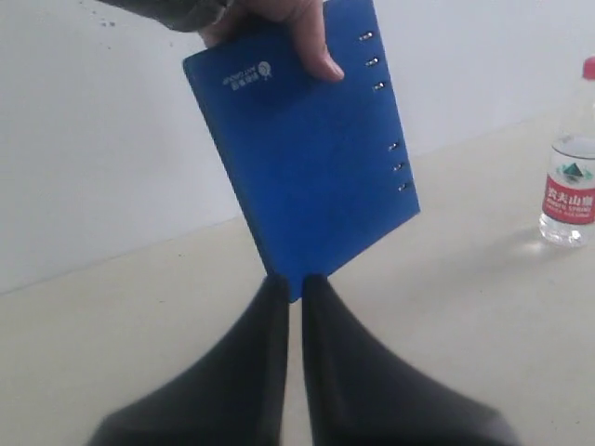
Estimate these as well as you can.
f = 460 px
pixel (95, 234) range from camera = 63.8 centimetres
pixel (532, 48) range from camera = 84.5 centimetres
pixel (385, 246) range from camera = 64.9 centimetres
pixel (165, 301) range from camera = 59.2 centimetres
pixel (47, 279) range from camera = 64.6 centimetres
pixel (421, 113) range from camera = 80.6 centimetres
